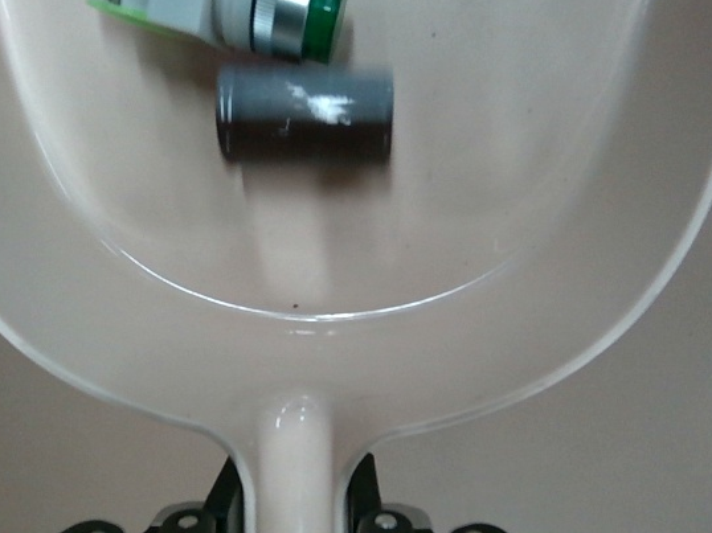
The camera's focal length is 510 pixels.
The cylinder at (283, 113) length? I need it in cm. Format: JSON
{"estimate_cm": 5.5}
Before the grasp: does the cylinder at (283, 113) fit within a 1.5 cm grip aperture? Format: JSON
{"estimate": false}
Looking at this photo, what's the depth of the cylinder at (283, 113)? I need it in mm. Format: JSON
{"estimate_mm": 162}
